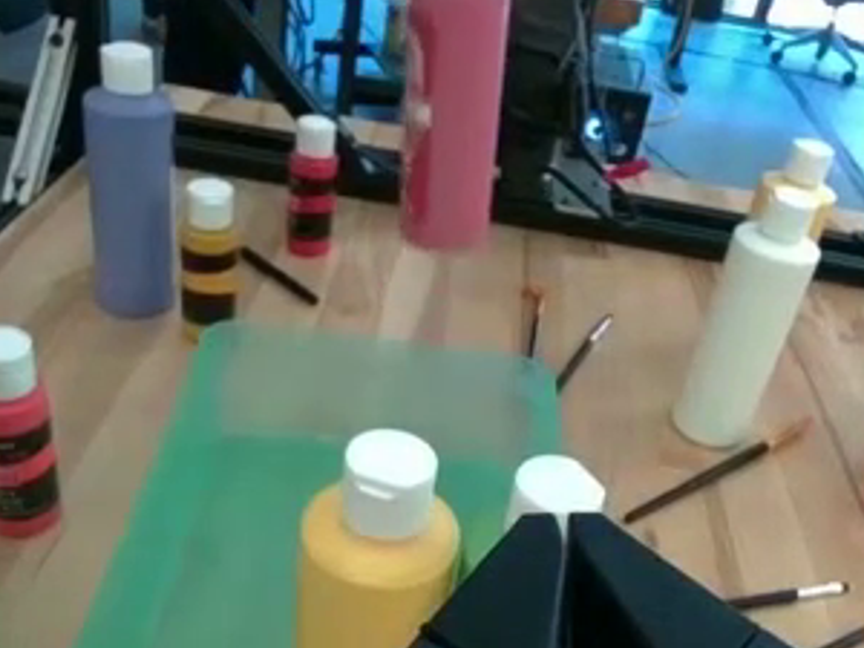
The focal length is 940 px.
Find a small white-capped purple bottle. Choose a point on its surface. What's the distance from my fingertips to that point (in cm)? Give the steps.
Where the fingertips would meet: pixel (583, 559), depth ≈ 10.9 cm
Small white-capped purple bottle: pixel (125, 108), depth ≈ 52.2 cm
Forward = object depth - fingertip depth = 52.2 - 10.9 = 41.3 cm
Right of the fingertips ≈ -21.6 cm
Down from the fingertips ≈ -18.2 cm
Total distance = √(forward² + right² + down²) = √(41.3² + (-21.6)² + (-18.2)²) = 50.0 cm
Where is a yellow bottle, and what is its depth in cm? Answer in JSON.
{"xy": [807, 162], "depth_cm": 59.5}
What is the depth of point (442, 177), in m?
0.493
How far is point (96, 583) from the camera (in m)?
0.426
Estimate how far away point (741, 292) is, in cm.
53.6
